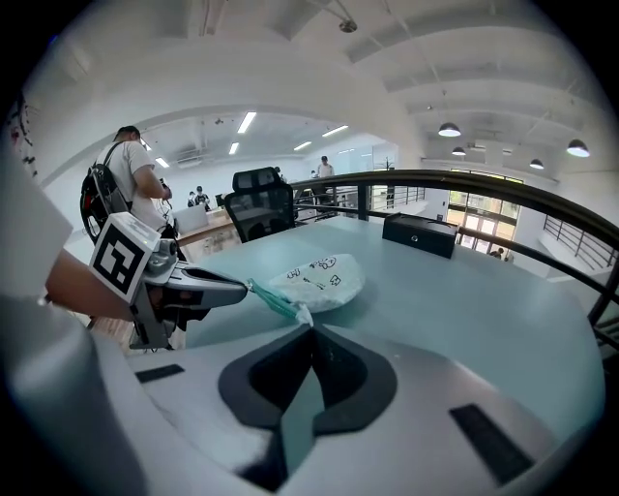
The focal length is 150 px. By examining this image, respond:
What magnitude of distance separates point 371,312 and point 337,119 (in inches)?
130.22

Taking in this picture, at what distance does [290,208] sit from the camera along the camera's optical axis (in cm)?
113.7

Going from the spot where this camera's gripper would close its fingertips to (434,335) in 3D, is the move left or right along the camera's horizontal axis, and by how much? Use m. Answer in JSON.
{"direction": "right", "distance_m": 0.201}

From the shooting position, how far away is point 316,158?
5.42 m

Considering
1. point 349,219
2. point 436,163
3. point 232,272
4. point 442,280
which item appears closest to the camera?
point 442,280

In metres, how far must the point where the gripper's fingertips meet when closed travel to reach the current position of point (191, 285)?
0.14

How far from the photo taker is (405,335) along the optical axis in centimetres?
18.6

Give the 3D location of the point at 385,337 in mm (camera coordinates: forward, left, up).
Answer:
(192, -113, -133)

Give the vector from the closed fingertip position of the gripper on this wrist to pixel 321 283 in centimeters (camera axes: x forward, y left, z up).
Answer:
(11.1, -2.2, 0.4)

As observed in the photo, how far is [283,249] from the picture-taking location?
0.54 m

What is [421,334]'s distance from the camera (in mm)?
180

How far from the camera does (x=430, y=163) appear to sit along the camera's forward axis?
13.694 ft

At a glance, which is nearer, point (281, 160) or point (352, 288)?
point (352, 288)

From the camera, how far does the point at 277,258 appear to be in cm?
48.0

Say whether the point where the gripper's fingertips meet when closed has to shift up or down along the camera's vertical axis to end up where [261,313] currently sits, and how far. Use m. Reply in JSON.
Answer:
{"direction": "down", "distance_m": 0.069}

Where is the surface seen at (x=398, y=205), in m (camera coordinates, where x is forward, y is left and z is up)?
(4.322, -2.887, 1.492)

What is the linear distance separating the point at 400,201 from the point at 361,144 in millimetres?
2441

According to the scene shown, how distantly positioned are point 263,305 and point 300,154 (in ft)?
21.73

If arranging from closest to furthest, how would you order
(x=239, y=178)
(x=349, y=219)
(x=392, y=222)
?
(x=392, y=222), (x=349, y=219), (x=239, y=178)

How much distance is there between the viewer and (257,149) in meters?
4.65

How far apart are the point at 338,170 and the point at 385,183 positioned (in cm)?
546.5

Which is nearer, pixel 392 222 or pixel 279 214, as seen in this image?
pixel 392 222

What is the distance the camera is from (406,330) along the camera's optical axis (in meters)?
0.19

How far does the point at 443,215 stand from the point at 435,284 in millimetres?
6991

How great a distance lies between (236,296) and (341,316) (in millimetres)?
175

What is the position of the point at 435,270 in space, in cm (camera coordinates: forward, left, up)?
(31.0, -32.0, -5.1)

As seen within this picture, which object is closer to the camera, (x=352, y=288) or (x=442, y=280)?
(x=352, y=288)
